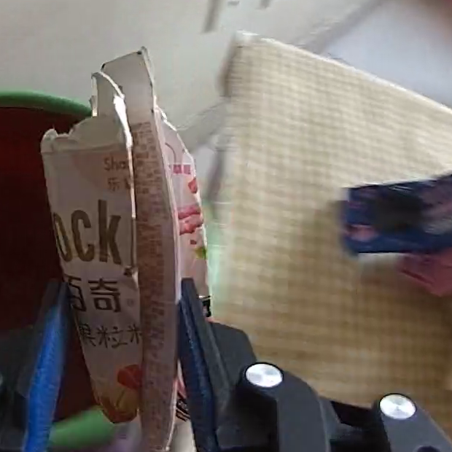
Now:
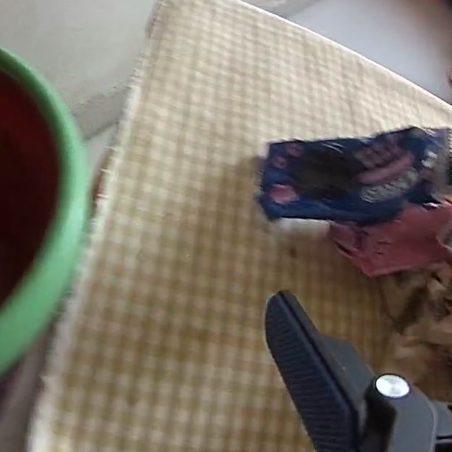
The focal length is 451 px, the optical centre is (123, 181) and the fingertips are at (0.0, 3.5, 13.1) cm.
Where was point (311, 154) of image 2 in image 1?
[384, 197]
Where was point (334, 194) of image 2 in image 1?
[404, 229]
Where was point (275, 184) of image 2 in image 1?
[355, 225]
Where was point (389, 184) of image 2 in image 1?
[448, 219]
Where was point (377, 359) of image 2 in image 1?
[444, 365]
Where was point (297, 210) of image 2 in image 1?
[376, 246]
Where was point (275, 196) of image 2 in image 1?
[356, 235]
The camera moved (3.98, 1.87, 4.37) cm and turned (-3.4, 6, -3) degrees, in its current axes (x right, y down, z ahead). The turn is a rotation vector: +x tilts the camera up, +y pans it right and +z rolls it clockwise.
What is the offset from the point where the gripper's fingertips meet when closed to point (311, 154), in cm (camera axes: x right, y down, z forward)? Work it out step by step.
Match in image 1: (384, 197)
Lens distortion: too large to triangulate
Estimated depth ≈ 25.4 cm
Right of the camera ≈ 11.3 cm
Down from the camera ≈ -1.6 cm
Offset = (right, down, depth) − fingertips = (11.3, -1.6, 25.4) − (0.0, 3.5, 13.1) = (11.3, -5.1, 12.3) cm
Is that point where the fingertips would close? no
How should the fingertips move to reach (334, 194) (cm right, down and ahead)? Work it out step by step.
Match in image 1: (404, 229)
Lens distortion: too large to triangulate
Estimated depth ≈ 24.0 cm
Right of the camera ≈ 12.2 cm
Down from the camera ≈ 0.8 cm
Offset = (right, down, depth) − fingertips = (12.2, 0.8, 24.0) − (0.0, 3.5, 13.1) = (12.2, -2.7, 10.9) cm
Is that point where the fingertips would close? no
